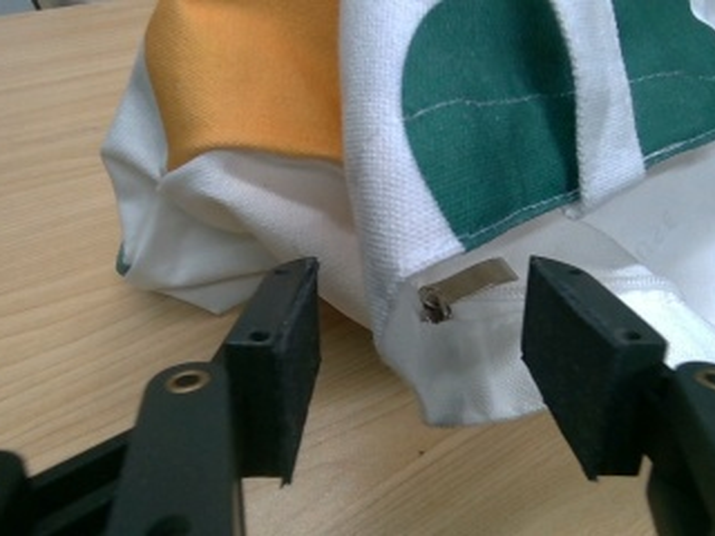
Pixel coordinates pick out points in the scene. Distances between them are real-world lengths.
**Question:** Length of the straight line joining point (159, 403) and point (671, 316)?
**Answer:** About 11.6 cm

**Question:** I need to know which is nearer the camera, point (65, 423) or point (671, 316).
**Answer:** Point (671, 316)

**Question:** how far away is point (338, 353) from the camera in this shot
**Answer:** About 20.3 cm

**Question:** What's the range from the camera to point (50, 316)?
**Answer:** About 21.4 cm

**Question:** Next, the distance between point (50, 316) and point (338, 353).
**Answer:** About 12.8 cm

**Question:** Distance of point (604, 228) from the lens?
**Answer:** About 23.0 cm

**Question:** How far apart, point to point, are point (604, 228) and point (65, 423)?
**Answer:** About 24.5 cm

